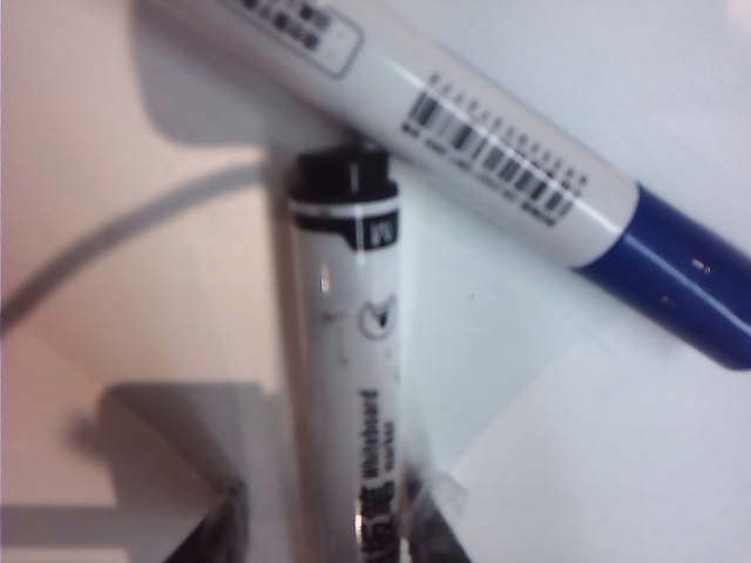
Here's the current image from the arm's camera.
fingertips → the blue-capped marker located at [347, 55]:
72 mm
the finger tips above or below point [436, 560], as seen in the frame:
above
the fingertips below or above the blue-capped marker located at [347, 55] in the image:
below
